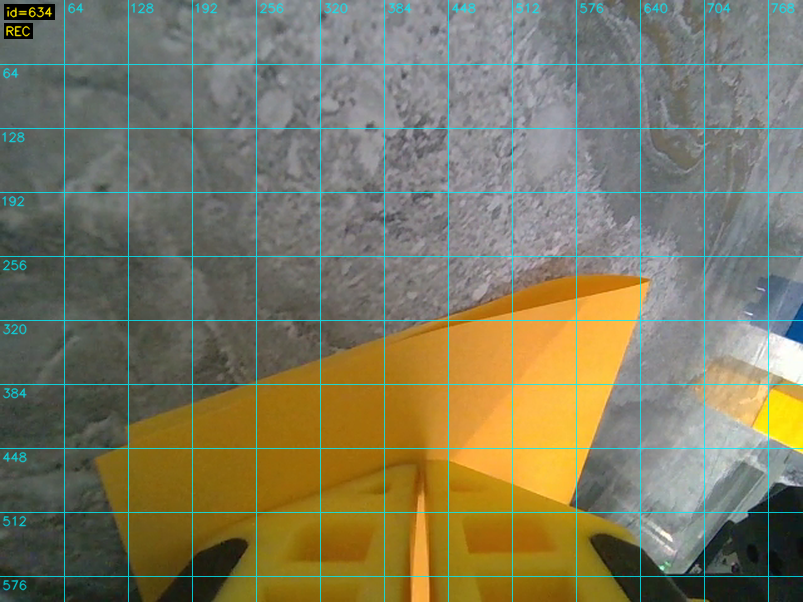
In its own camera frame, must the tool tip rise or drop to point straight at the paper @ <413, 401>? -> Up
